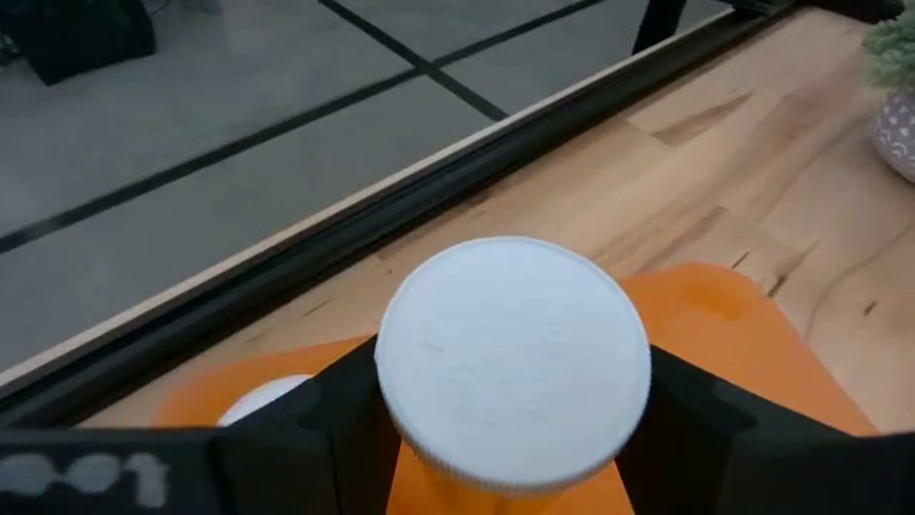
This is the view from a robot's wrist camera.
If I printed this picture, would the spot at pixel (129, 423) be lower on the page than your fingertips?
Yep.

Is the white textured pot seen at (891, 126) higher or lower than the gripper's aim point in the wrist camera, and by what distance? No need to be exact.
Up by 4 centimetres.

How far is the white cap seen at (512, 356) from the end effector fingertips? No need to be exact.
3 centimetres.

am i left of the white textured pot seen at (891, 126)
Yep.

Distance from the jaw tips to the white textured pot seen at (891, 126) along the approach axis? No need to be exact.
19 centimetres.

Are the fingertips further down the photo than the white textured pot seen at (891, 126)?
Yep.

